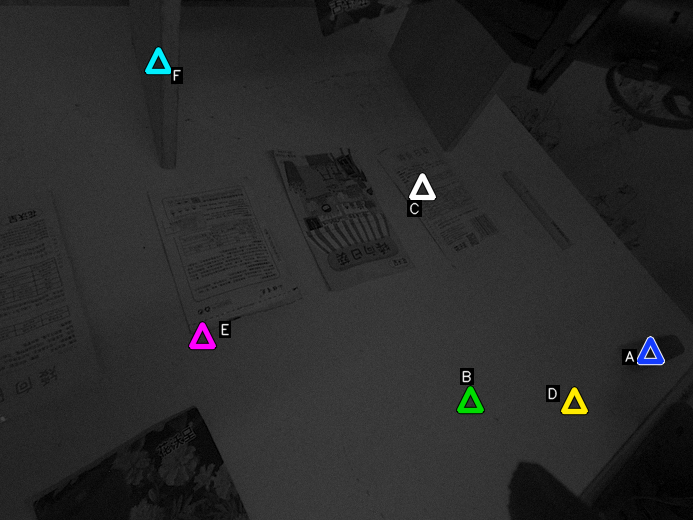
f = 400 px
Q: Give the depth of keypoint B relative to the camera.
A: roughly 40.4 centimetres
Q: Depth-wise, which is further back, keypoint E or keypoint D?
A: keypoint D
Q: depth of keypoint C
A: roughly 52.9 centimetres
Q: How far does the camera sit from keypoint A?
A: roughly 51.5 centimetres
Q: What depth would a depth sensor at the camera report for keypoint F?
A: roughly 31.6 centimetres
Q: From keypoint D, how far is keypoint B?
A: roughly 13.4 centimetres
